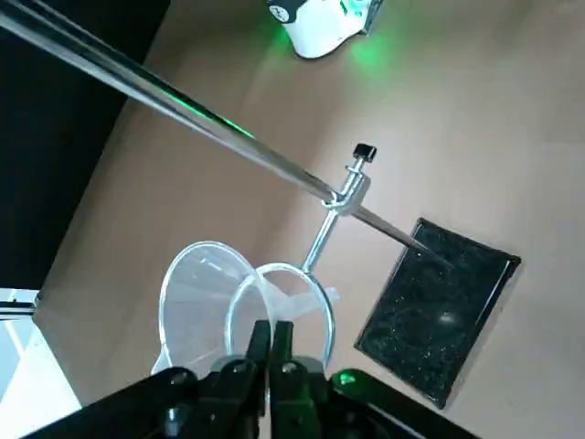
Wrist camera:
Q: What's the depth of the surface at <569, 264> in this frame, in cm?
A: Looks like 40.0 cm.
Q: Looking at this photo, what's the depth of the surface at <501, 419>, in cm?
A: 40.4 cm from the camera.
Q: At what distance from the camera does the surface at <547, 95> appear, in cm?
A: About 45.1 cm from the camera.
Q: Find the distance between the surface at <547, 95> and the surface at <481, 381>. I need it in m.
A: Roughly 0.370 m.
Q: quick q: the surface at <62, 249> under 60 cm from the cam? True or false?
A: False.
